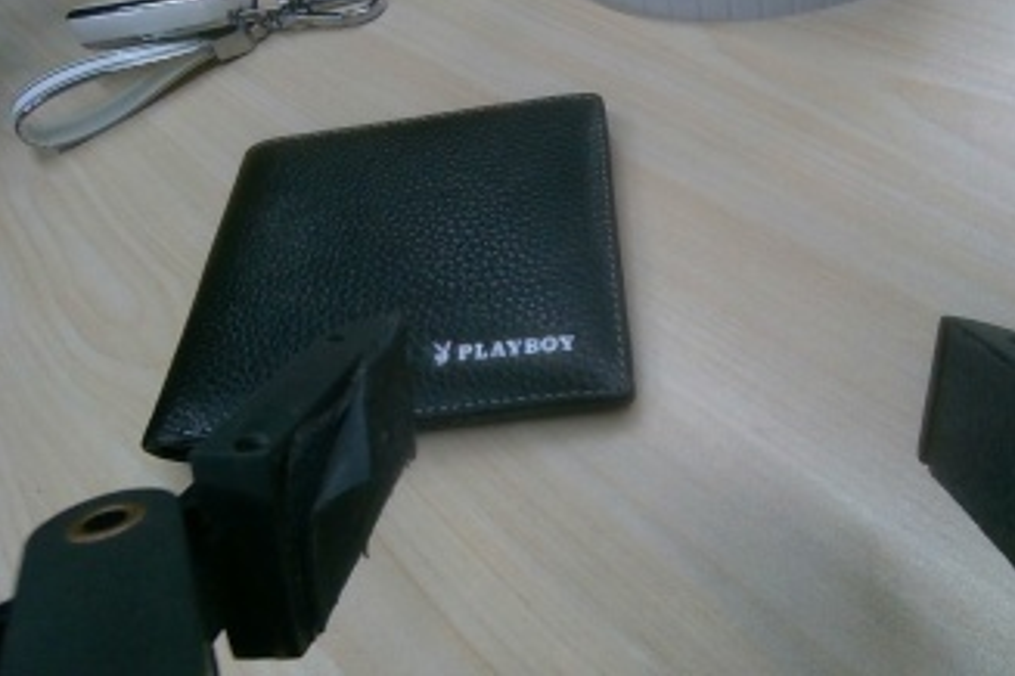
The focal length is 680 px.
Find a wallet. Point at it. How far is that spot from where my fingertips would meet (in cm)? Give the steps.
Where the fingertips would meet: at (657, 343), depth ≈ 11.2 cm
Wallet: at (433, 218), depth ≈ 17.6 cm
Ahead = object depth − fingertip depth = 17.6 − 11.2 = 6.4 cm
Right of the fingertips ≈ -5.4 cm
Down from the fingertips ≈ -2.9 cm
Distance = √(ahead² + right² + down²) = √(6.4² + (-5.4)² + (-2.9)²) = 8.9 cm
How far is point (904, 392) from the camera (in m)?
0.146
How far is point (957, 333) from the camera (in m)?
0.088
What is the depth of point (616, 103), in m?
0.213
